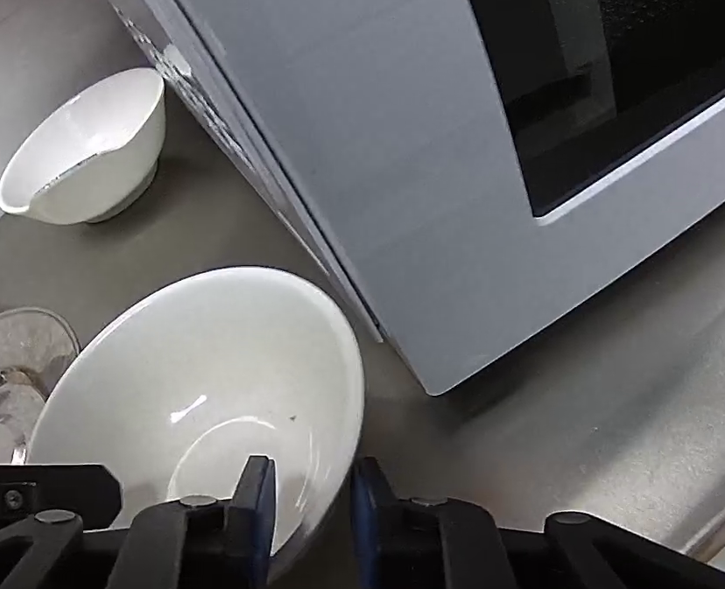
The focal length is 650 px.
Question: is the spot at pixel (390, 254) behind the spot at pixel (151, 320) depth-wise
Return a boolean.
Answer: False

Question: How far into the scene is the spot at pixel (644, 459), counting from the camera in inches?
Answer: 6.1 inches.

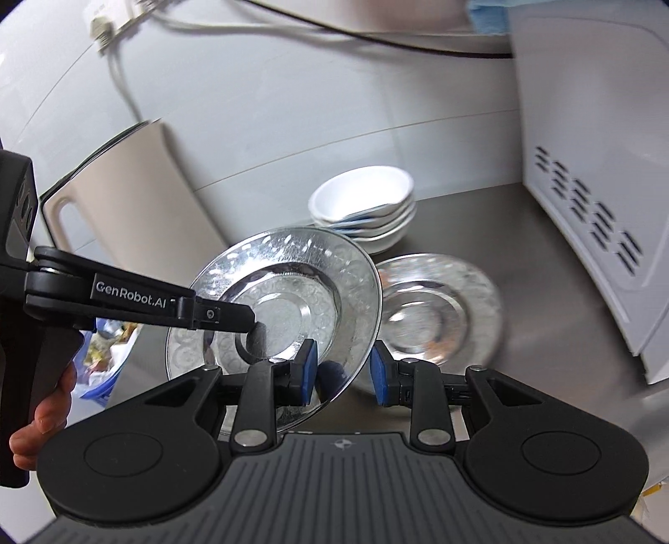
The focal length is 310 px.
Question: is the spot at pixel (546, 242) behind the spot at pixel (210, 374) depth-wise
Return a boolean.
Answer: True

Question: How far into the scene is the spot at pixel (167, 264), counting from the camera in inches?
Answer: 13.0 inches.

